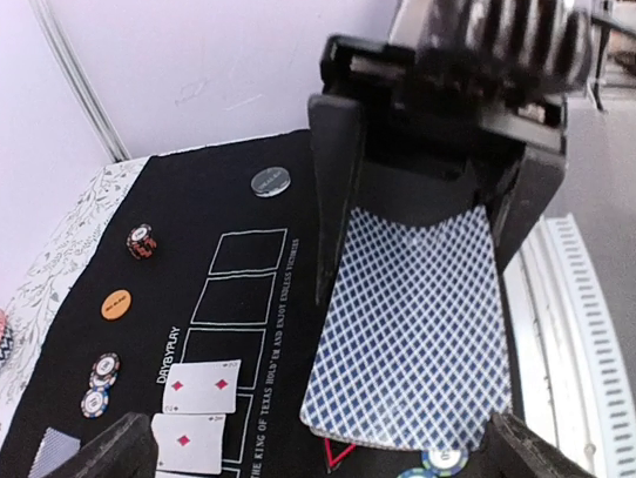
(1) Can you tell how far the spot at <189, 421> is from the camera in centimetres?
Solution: 35.7 cm
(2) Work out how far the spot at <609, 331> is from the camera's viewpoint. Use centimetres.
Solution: 31.8 cm
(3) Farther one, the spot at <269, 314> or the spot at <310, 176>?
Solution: the spot at <310, 176>
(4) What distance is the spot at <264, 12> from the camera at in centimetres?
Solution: 61.7 cm
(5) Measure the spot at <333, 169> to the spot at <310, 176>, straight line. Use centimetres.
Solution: 46.0 cm
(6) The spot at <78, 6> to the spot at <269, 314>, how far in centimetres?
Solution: 71.8 cm
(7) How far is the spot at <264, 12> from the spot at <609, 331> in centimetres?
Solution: 68.7 cm
